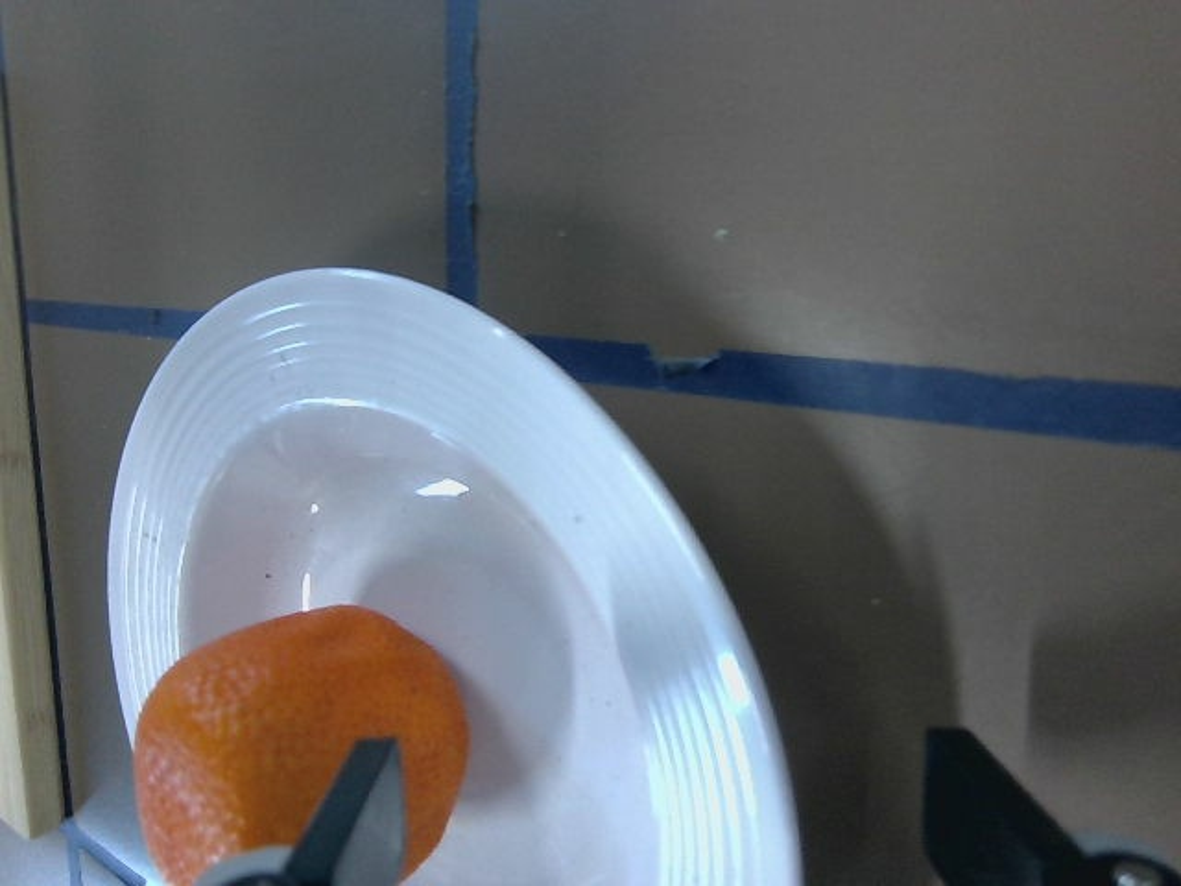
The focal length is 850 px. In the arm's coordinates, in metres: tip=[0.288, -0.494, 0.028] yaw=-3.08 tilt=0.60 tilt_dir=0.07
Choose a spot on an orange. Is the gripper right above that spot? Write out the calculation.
Orange: pixel (248, 730)
Going straight down, the gripper lands at: (665, 753)
Error right in the image ≈ -0.080 m
Error up in the image ≈ -0.002 m
Image right, in the arm's axes = (cos(yaw), sin(yaw)) = (cos(-3.08), sin(-3.08)) = (-0.998, -0.062)
Image up, in the arm's axes = (-sin(yaw), cos(yaw)) = (0.062, -0.998)
Move = error right · image right + error up · image up = -0.080 · (-0.998, -0.062) + (-0.002) · (0.062, -0.998) = (0.080, 0.007) m
New position = tip + move = (0.288, -0.494) + (0.080, 0.007) = (0.368, -0.487) m
Length of the move = √(0.080² + 0.007²) = 0.080 m
Lined up (within 0.02 m)? 0.080 ≥ 0.02, so no
